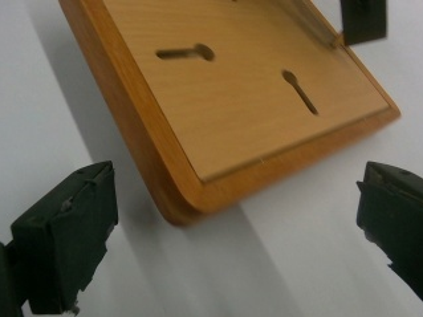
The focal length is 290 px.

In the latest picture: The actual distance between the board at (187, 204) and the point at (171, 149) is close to 2 cm.
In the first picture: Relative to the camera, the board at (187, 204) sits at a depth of 9 cm.
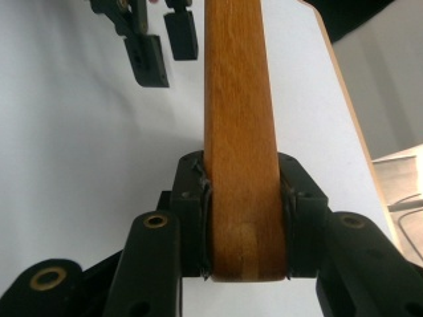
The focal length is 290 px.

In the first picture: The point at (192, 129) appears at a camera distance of 10 cm.
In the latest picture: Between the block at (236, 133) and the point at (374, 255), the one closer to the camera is the point at (374, 255).
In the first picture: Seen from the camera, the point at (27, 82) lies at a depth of 13 cm.
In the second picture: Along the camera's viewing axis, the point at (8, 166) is 18 cm out.
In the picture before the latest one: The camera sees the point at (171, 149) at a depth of 9 cm.
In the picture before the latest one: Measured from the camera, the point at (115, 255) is 11 cm away.
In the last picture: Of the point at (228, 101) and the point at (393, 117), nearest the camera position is the point at (228, 101).
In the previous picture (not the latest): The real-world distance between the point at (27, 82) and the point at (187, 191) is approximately 9 cm.
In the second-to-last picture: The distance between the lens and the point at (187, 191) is 9 cm.
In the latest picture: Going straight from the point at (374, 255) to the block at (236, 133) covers 5 cm.
